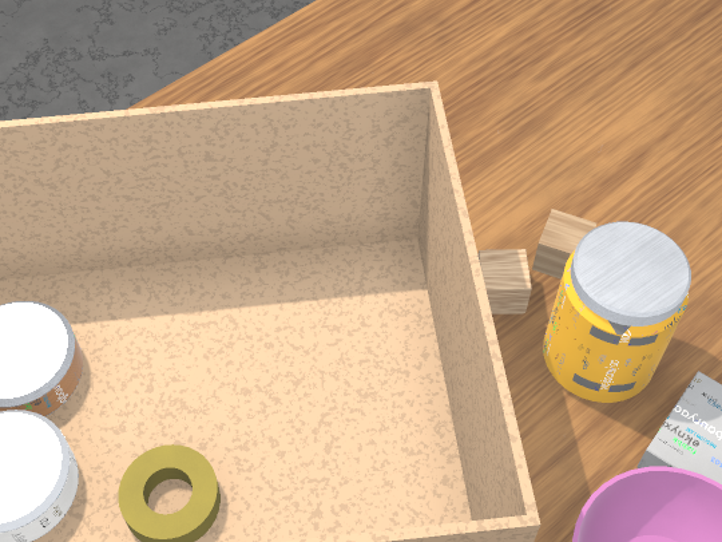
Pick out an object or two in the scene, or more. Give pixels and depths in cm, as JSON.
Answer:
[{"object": "cube", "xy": [559, 242], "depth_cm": 76.4}, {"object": "can", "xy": [8, 478], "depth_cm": 65.4}]

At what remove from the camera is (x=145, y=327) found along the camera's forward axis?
75.8cm

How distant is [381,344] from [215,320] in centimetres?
12.5

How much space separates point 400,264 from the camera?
0.791 meters

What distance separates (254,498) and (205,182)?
21.9cm

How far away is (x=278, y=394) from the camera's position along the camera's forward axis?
72.8cm

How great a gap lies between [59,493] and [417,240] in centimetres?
32.6

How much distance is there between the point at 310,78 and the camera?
0.907 metres

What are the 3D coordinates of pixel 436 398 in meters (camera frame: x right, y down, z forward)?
(0.053, 0.089, 0.727)

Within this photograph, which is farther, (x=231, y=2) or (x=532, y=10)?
(x=231, y=2)

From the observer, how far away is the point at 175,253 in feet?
2.564

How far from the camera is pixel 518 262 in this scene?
75.4 centimetres

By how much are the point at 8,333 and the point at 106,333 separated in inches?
2.83

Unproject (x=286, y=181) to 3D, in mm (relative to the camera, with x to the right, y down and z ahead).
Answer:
(-53, -64, 727)

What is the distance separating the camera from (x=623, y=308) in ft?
2.088

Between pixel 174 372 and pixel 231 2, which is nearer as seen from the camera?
pixel 174 372

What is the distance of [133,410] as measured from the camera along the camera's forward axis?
720mm

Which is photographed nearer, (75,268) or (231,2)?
(75,268)
